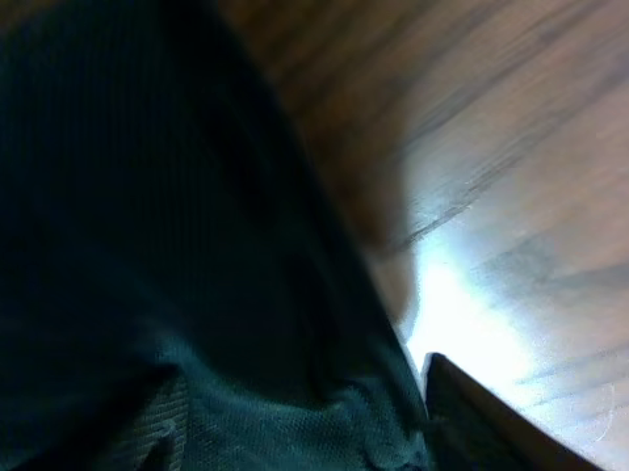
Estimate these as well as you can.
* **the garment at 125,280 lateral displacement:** left by 1.2 in
